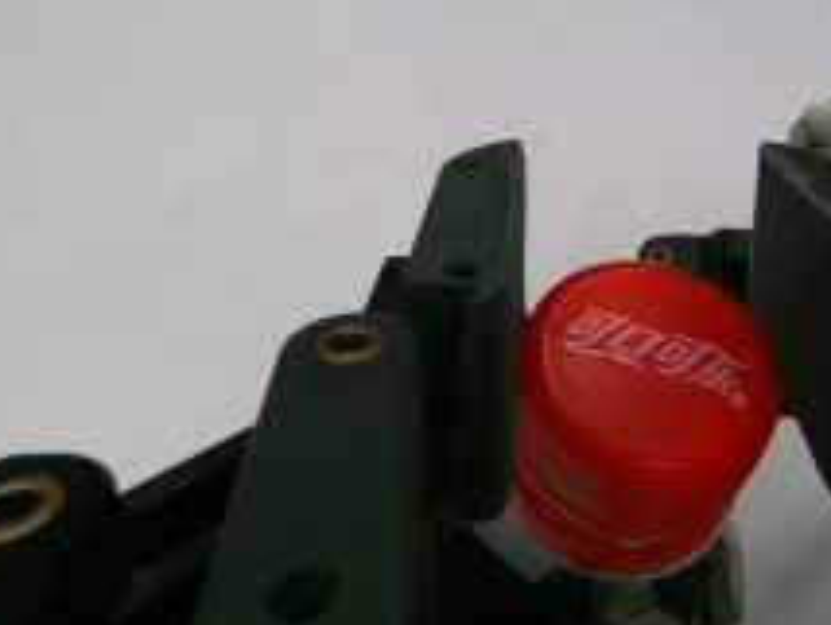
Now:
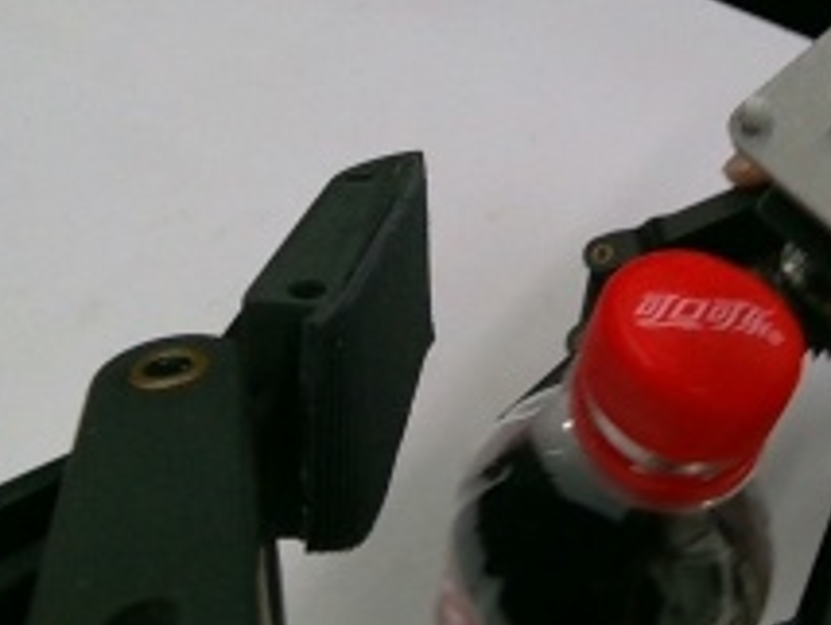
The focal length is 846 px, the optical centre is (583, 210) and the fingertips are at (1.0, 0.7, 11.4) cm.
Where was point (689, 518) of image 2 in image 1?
[628, 592]
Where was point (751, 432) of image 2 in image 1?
[709, 501]
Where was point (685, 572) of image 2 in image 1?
out of view
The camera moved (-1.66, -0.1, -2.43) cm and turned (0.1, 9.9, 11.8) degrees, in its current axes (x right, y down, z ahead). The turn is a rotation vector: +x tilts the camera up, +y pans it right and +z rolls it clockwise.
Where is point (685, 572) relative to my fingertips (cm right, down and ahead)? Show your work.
Match in image 1: out of view, so can't triangulate
Depth by eye ≈ 13.5 cm
Right of the camera = (x - centre x) × depth / focal length = (685 - 583) × 13.5 / 846 = 1.6 cm
Down from the camera = (y - centre y) × depth / focal length = (572 - 210) × 13.5 / 846 = 5.8 cm
From the fingertips = (right, down, depth) - fingertips = (1.6, 5.8, 13.5) - (1.0, 0.7, 11.4) = (0.6, 5.1, 2.1) cm
Between the fingers? no
